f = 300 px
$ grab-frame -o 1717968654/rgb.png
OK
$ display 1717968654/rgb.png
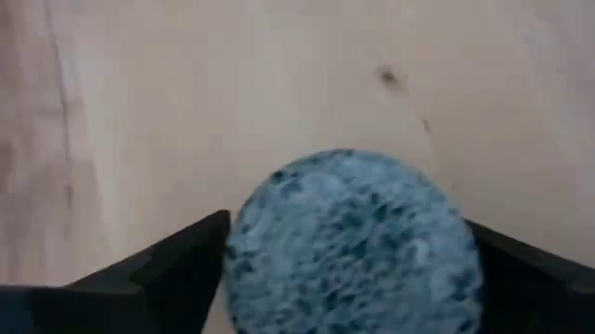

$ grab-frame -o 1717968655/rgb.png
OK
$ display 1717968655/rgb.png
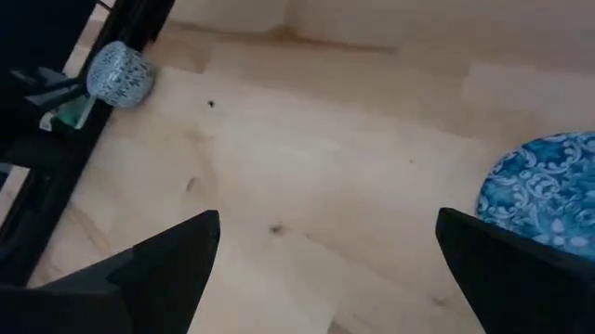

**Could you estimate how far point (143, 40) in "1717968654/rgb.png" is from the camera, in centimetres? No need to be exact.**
About 14 centimetres from the camera.

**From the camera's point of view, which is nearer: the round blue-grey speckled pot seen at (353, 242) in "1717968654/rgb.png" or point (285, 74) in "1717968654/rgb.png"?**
The round blue-grey speckled pot seen at (353, 242) in "1717968654/rgb.png", I think.

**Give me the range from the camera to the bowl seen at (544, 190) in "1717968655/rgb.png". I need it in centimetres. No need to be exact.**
I'd say 11 centimetres.

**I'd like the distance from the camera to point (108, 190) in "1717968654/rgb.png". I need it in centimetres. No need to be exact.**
It's roughly 12 centimetres from the lens.

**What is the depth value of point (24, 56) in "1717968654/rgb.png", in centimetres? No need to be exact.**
It's about 14 centimetres away.

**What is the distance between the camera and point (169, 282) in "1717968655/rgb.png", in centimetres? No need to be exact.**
The depth is 7 centimetres.

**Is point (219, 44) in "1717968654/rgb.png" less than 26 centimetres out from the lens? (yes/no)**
yes

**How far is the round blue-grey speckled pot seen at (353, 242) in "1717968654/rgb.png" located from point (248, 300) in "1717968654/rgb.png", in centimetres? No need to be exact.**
Roughly 3 centimetres.

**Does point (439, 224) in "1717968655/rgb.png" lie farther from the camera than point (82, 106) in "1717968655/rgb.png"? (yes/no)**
no

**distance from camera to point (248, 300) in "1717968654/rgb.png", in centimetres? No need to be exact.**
7 centimetres, roughly.

